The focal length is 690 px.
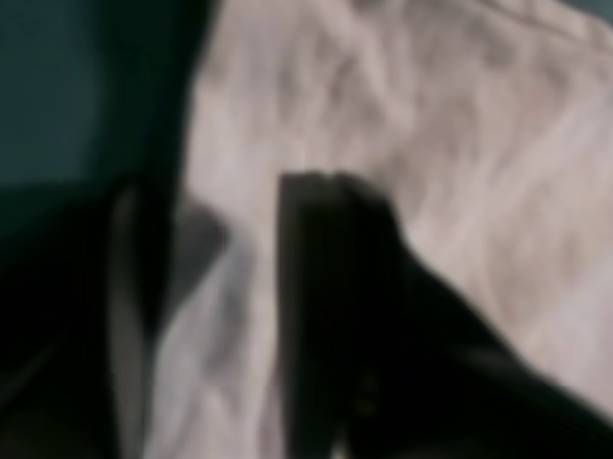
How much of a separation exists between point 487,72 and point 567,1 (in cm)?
3.6

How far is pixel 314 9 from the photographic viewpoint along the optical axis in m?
0.13

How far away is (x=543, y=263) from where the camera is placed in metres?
0.20

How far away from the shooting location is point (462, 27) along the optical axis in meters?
0.16

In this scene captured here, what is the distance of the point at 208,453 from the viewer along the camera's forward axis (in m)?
0.13

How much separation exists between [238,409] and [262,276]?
28 millimetres

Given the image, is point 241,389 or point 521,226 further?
point 521,226

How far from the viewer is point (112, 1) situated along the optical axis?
0.346ft

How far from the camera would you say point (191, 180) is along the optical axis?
0.387 ft

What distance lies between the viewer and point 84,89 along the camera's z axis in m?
0.10

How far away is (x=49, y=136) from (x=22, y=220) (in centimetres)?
1.3

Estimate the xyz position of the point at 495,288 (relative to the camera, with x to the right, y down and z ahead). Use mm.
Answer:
(48, 16, 182)

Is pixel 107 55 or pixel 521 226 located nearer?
pixel 107 55

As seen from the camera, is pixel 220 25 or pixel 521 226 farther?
pixel 521 226

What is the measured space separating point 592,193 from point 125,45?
14.9 centimetres

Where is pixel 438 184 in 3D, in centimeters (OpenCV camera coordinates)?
(2.9, -1.0, 16.2)

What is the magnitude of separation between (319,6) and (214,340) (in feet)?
0.21

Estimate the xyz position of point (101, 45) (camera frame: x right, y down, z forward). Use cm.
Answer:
(-3.2, -2.8, 10.5)

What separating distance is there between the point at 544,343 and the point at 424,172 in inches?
3.01

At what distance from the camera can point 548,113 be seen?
18.4 centimetres

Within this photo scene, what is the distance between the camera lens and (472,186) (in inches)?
6.70
